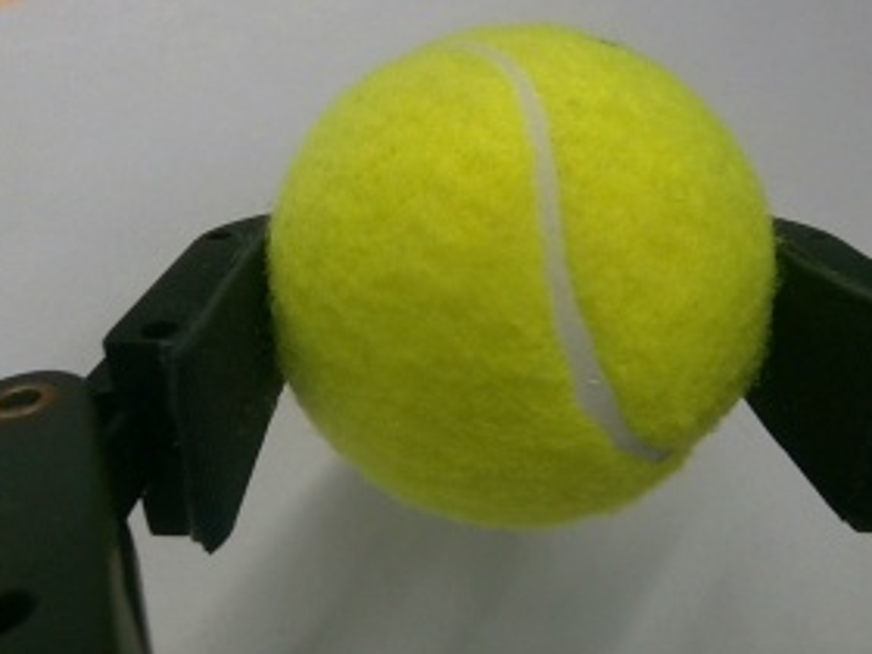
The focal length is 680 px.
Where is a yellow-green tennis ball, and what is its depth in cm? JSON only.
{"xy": [524, 250], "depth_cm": 5.8}
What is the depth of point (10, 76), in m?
0.19
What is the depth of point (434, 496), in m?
0.07
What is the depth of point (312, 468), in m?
0.14
